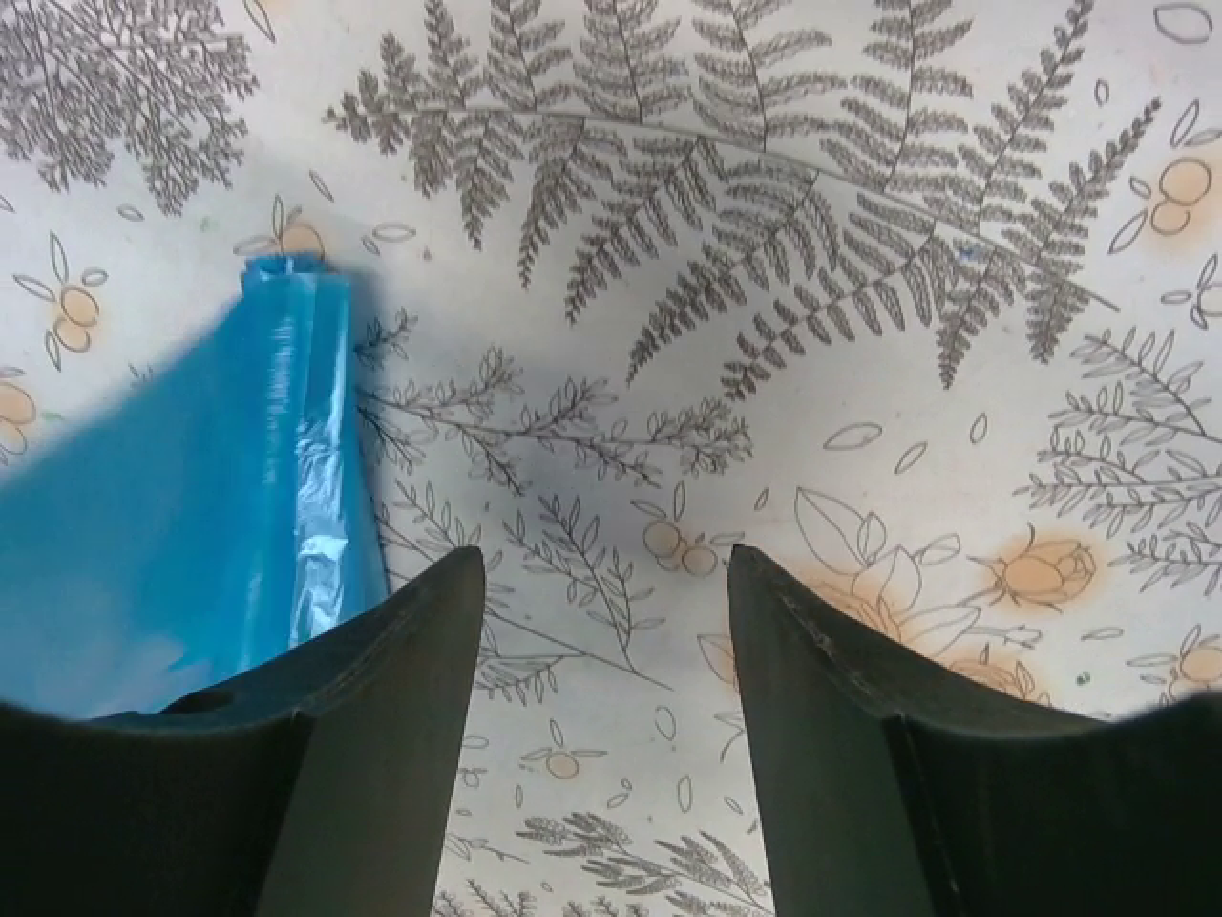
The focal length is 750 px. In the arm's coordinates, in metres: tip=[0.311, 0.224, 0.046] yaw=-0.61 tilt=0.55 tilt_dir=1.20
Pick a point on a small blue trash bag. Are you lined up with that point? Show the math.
Small blue trash bag: pixel (188, 539)
Spot straight below the gripper: (624, 505)
Gap right in the image ≈ -0.112 m
Gap up in the image ≈ -0.014 m
Image right, in the arm's axes = (cos(yaw), sin(yaw)) = (cos(-0.61), sin(-0.61)) = (0.820, -0.573)
Image up, in the arm's axes = (-sin(yaw), cos(yaw)) = (0.573, 0.820)
Move = gap right * image right + gap up * image up = -0.112 * (0.820, -0.573) + (-0.014) * (0.573, 0.820) = (-0.100, 0.053) m
Goal = tip + move = (0.311, 0.224) + (-0.100, 0.053) = (0.211, 0.277) m
Length of the move = sqrt((-0.100)^2 + 0.053^2) = 0.113 m
Lined up (within 0.02 m)? 0.113 >= 0.02, so no
